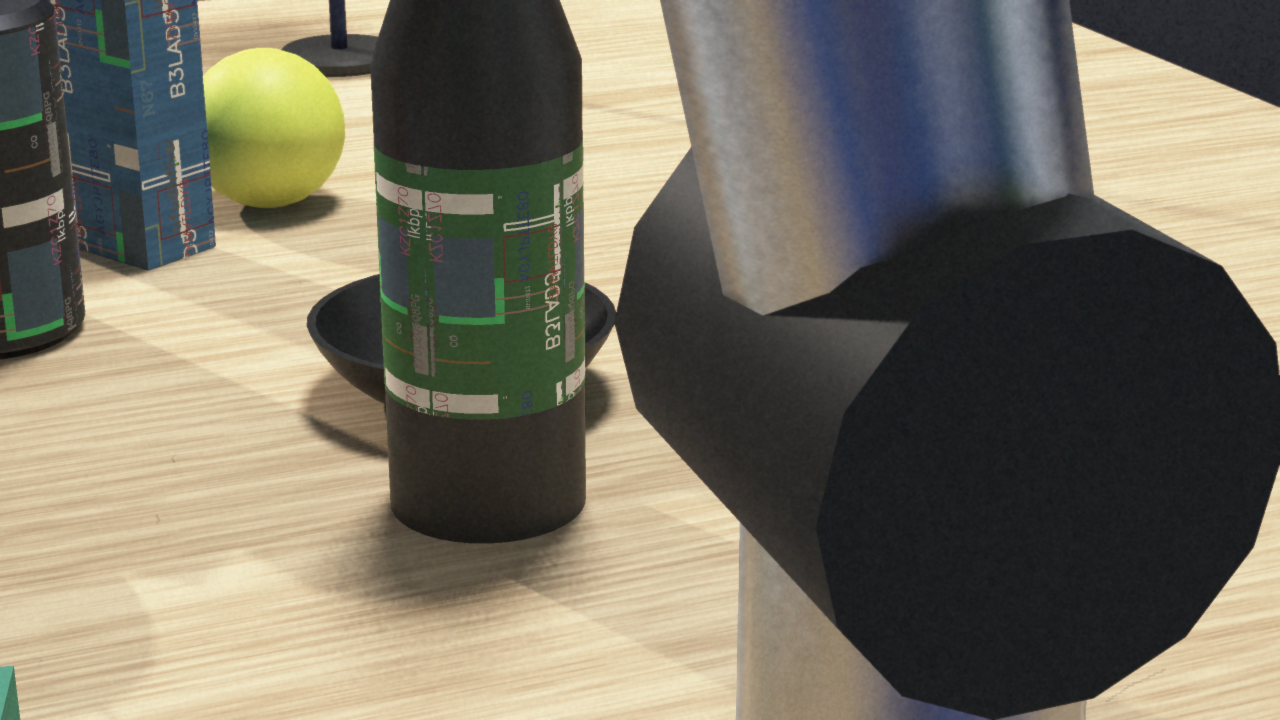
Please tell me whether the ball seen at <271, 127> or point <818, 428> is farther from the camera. Of the pair the ball seen at <271, 127> and point <818, 428>, the one farther out is the ball seen at <271, 127>.
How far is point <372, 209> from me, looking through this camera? The estimated depth of point <372, 209> from the camera is 941 mm.
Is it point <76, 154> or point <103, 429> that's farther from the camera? Looking at point <76, 154> and point <103, 429>, the one further back is point <76, 154>.
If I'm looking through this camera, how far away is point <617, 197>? The estimated depth of point <617, 197> from the camera is 956 mm.
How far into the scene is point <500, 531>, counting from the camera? Point <500, 531> sits 653 mm from the camera.
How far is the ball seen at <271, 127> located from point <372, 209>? The actual distance between the ball seen at <271, 127> and point <372, 209> is close to 61 mm.
